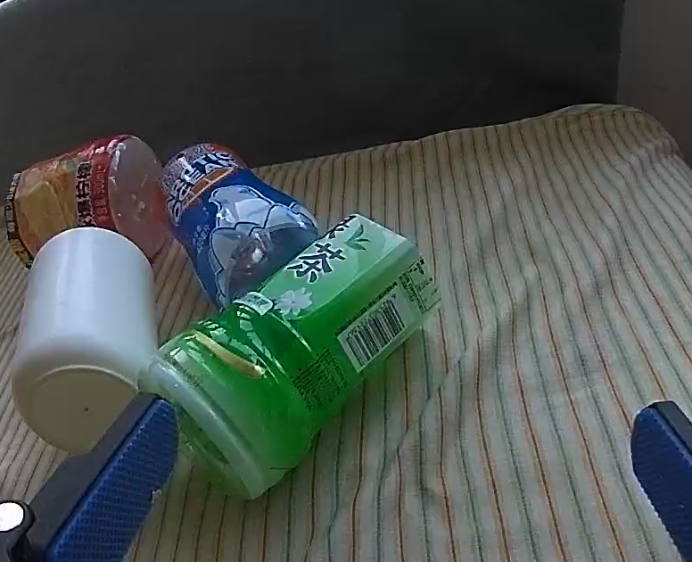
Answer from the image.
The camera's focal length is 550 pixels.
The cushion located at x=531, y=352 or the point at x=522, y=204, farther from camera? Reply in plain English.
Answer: Measured from the camera, the farther of the cushion located at x=531, y=352 and the point at x=522, y=204 is the point at x=522, y=204.
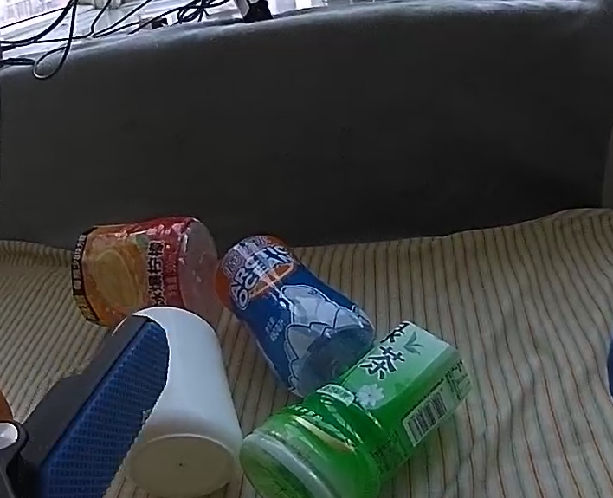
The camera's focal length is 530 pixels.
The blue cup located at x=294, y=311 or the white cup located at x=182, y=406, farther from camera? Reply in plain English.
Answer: Measured from the camera, the farther of the blue cup located at x=294, y=311 and the white cup located at x=182, y=406 is the blue cup.
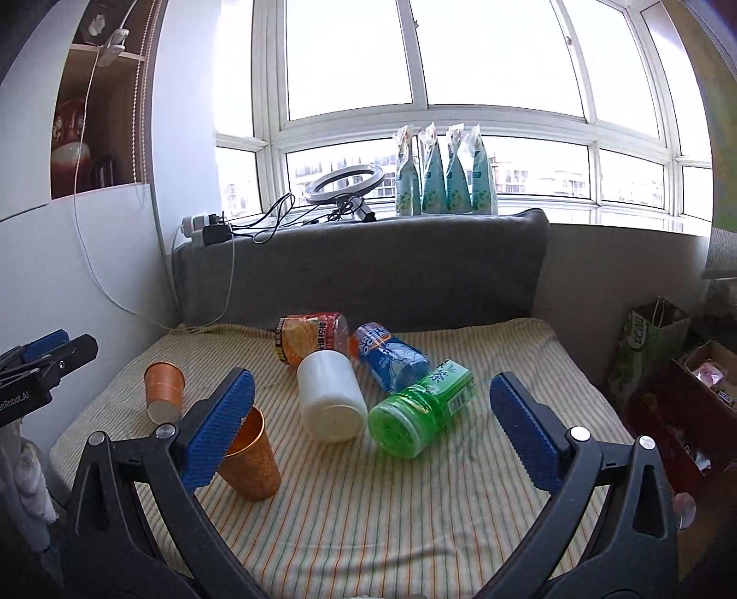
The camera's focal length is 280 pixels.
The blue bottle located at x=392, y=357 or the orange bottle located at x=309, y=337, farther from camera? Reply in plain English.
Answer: Measured from the camera, the farther of the blue bottle located at x=392, y=357 and the orange bottle located at x=309, y=337 is the orange bottle.
